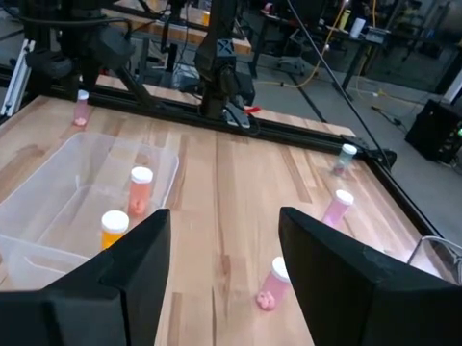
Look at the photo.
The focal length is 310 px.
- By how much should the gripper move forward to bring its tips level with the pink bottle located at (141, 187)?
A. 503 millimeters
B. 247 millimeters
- B
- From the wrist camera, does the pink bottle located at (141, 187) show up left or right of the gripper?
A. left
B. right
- A
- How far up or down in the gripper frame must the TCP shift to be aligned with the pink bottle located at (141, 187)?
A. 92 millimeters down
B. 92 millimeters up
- A
